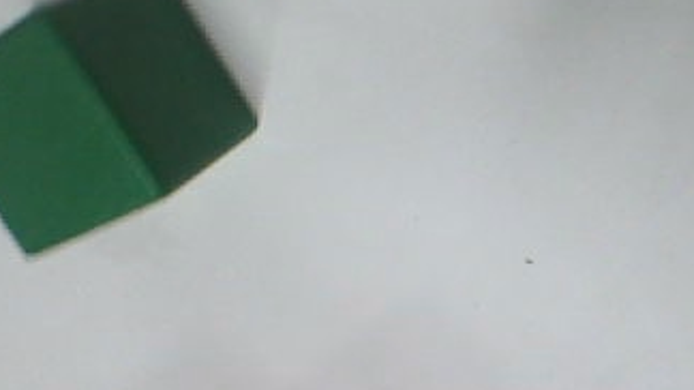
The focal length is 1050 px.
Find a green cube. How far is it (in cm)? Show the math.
Position in the image: (97, 106)
Opposite edges: (28, 15), (149, 202)
Size in the image = sqrt((149 - 28)^2 + (202 - 15)^2) = 223 px
Actual size ≈ 4.5 cm
Depth = focal length * actual size / size in the image = 1050 * 4.5 / 223 = 21.2 cm
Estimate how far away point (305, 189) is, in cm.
27.0
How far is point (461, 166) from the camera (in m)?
0.249
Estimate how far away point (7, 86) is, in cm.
22.8
